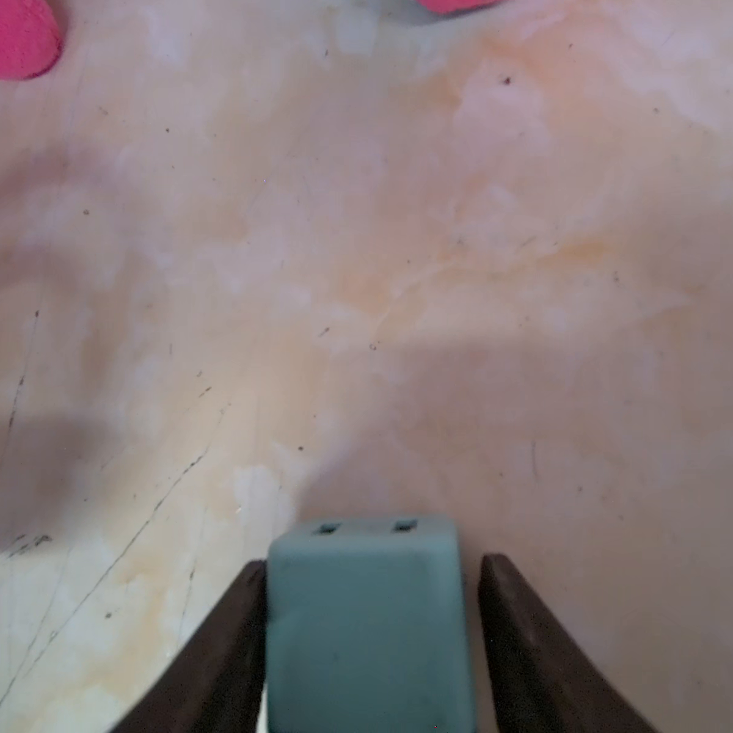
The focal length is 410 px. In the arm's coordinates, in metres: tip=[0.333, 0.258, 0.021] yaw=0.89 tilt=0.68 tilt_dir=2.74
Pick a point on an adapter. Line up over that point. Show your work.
Adapter: at (366, 622)
Going straight down, the gripper lands at: (374, 594)
Offset right in the image ≈ 0.001 m
Offset up in the image ≈ 0.001 m
Image right, in the arm's axes = (cos(yaw), sin(yaw)) = (cos(0.89), sin(0.89)) = (0.629, 0.777)
Image up, in the arm's axes = (-sin(yaw), cos(yaw)) = (-0.777, 0.629)
Move = offset right × image right + offset up × image up = 0.001 × (0.629, 0.777) + 0.001 × (-0.777, 0.629) = (0.000, 0.001) m
New position = tip + move = (0.333, 0.258) + (0.000, 0.001) = (0.333, 0.259) m
Length of the move = √(0.000² + 0.001²) = 0.001 m
Lined up already (within 0.02 m)? 0.001 < 0.02, so yes
